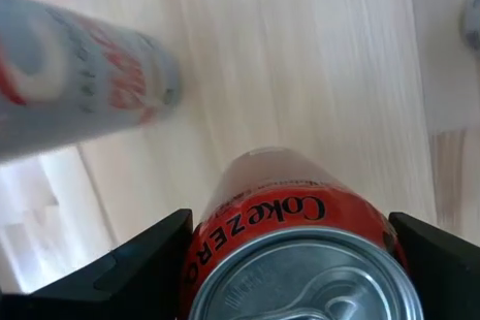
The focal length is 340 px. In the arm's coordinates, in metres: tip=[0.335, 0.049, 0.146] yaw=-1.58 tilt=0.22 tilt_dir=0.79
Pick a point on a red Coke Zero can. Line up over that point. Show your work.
Red Coke Zero can: pixel (289, 236)
Where the gripper would land: (292, 225)
Gap right in the picture ≈ 0.002 m
Gap up in the picture ≈ 0.011 m (measured parallel to the ground, though from here the point appears below the landing spot)
Picture right, in the arm's axes = (cos(yaw), sin(yaw)) = (cos(-1.58), sin(-1.58)) = (-0.009, -1.000)
Picture up, in the arm's axes = (-sin(yaw), cos(yaw)) = (1.000, -0.009)
Move = gap right × picture right + gap up × picture up = 0.002 × (-0.009, -1.000) + 0.011 × (1.000, -0.009) = (0.011, -0.002) m
Goal = tip + move = (0.335, 0.049) + (0.011, -0.002) = (0.346, 0.047) m
Distance to move = √(0.011² + (-0.002)²) = 0.011 m
Lined up already (within 0.02 m)? 0.011 < 0.02, so yes
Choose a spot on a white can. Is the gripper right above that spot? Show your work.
White can: pixel (41, 82)
Where the gripper would land: (292, 225)
Gap right in the picture ≈ -0.071 m
Gap up in the picture ≈ 0.046 m
Picture right, in the arm's axes = (cos(yaw), sin(yaw)) = (cos(-1.58), sin(-1.58)) = (-0.009, -1.000)
Picture up, in the arm's axes = (-sin(yaw), cos(yaw)) = (1.000, -0.009)
Move = gap right × picture right + gap up × picture up = -0.071 × (-0.009, -1.000) + 0.046 × (1.000, -0.009) = (0.047, 0.071) m
Goal = tip + move = (0.335, 0.049) + (0.047, 0.071) = (0.382, 0.120) m
Distance to move = √(0.047² + 0.071²) = 0.085 m
Lined up (within 0.02 m)? 0.085 ≥ 0.02, so no
